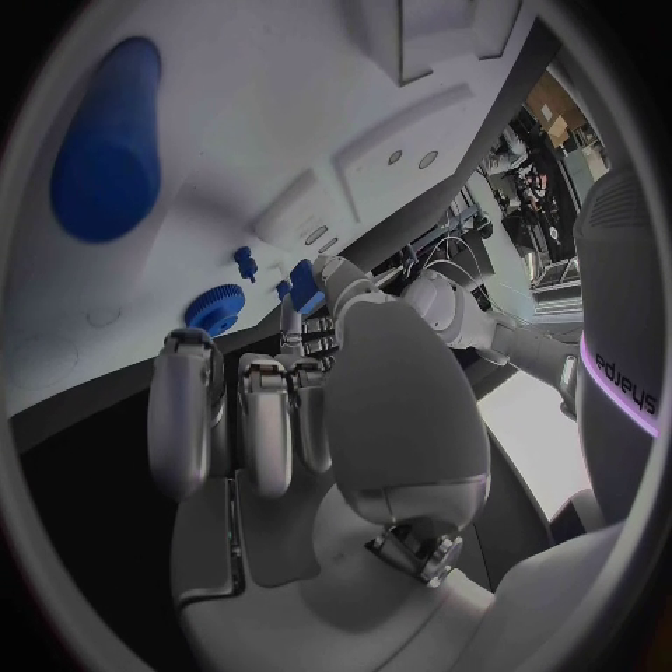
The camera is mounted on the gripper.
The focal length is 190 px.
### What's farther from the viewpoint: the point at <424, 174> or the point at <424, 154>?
The point at <424, 174>

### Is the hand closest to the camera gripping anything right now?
No, the nearest hand doesn't appear to be gripping anything.

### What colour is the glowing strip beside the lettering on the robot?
The glowing strip is purple.

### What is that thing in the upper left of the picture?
It is a smooth, rounded blue object that looks like a tapered cylinder.

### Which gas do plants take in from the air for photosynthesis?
Carbon dioxide

